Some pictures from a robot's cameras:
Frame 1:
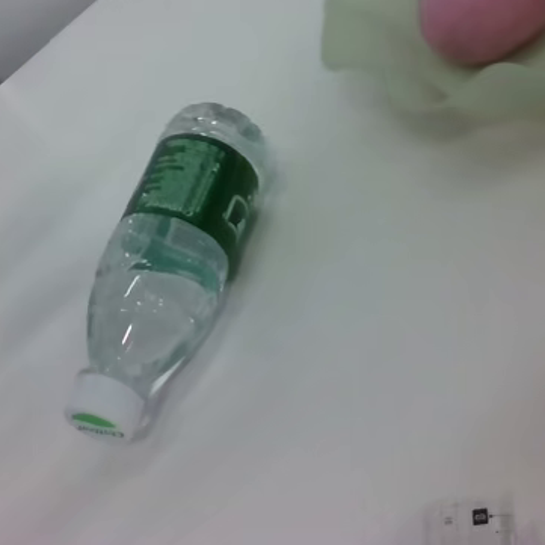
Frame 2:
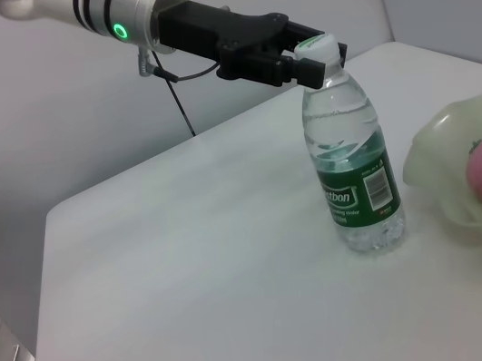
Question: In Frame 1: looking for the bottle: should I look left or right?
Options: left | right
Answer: left

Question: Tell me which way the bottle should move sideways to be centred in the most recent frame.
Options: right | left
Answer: left

